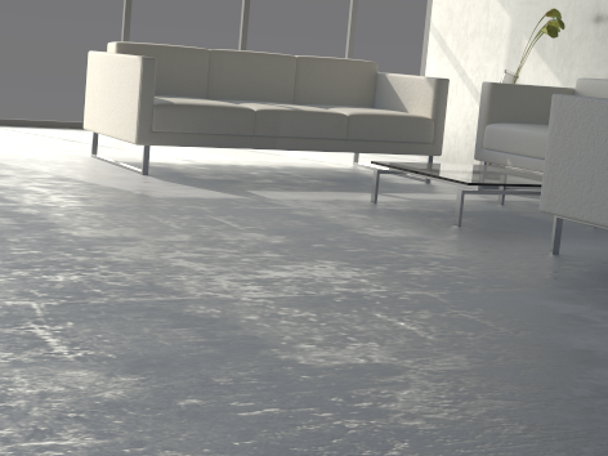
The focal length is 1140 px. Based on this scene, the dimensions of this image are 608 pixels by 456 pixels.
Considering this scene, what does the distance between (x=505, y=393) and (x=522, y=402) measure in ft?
0.20

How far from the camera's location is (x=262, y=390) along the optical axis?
7.48 ft

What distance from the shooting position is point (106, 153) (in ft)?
21.5

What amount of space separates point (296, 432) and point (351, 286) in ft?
4.47

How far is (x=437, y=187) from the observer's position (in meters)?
6.34

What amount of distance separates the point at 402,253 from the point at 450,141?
161 inches

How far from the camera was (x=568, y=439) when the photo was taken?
2.18 metres

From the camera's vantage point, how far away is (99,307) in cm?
283

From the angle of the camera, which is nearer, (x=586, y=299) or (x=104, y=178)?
(x=586, y=299)

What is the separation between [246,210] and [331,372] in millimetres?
2364

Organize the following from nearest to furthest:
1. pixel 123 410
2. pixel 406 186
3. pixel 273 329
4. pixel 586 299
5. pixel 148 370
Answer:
1. pixel 123 410
2. pixel 148 370
3. pixel 273 329
4. pixel 586 299
5. pixel 406 186

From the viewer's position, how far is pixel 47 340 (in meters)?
2.48

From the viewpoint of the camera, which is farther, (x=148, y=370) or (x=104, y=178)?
(x=104, y=178)

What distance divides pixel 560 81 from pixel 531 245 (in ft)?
9.31

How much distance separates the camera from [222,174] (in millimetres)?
6033

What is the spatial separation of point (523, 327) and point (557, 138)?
135 cm

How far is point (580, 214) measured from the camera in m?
4.15

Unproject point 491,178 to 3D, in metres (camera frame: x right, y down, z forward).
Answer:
(0.82, -0.22, 5.11)

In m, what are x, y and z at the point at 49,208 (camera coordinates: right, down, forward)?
(-0.98, -0.08, 4.35)

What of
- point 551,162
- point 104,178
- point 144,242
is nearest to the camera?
point 144,242

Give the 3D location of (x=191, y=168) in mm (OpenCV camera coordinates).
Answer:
(-617, -328, 6215)

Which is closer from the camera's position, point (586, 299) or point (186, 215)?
point (586, 299)

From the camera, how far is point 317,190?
5.73m
